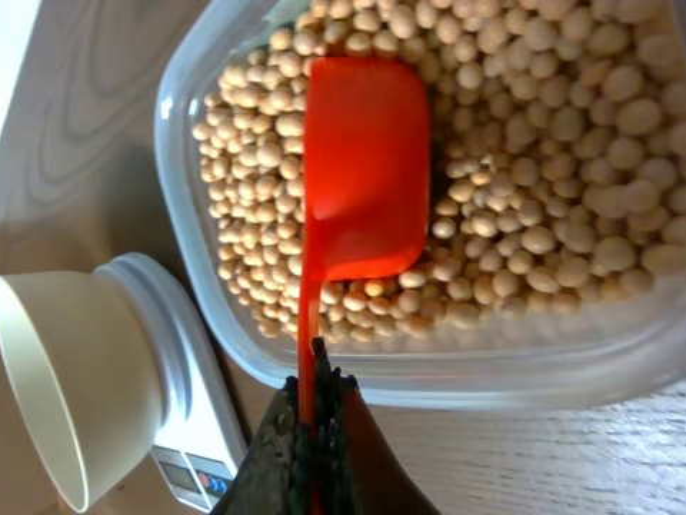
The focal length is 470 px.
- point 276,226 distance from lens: 0.156 m
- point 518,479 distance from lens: 0.188 m
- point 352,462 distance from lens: 0.064 m
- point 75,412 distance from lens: 0.242 m
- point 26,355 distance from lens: 0.355 m
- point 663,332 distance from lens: 0.083 m
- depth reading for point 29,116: 0.476 m
